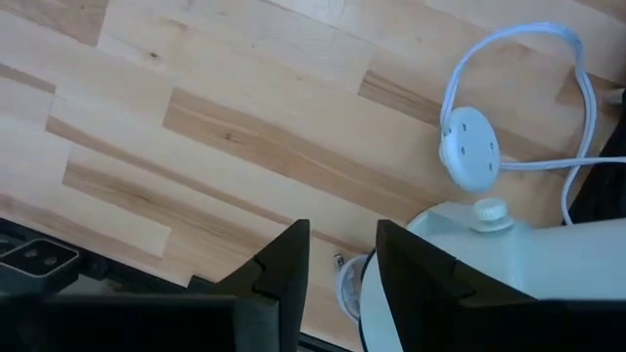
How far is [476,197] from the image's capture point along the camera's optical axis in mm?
282

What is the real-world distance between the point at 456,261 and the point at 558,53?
28.0cm

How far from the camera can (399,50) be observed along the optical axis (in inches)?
10.40

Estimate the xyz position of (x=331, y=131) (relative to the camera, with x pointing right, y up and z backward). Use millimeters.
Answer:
(15, 41, -278)

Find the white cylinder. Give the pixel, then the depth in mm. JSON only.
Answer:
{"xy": [489, 264], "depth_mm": 162}

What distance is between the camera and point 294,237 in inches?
3.49

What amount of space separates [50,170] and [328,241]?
269 mm

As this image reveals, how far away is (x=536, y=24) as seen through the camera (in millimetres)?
256

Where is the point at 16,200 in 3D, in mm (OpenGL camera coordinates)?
(-285, -22, -301)

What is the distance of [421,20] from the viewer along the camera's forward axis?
259 mm

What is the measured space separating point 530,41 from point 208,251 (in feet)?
1.103

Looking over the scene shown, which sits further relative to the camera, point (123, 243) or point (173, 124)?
point (123, 243)

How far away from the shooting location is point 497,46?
10.25 inches

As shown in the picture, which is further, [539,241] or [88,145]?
[88,145]

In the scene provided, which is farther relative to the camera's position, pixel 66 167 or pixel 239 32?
pixel 66 167

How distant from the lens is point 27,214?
0.303 meters

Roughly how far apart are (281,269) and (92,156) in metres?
0.299

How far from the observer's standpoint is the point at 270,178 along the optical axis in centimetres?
28.7
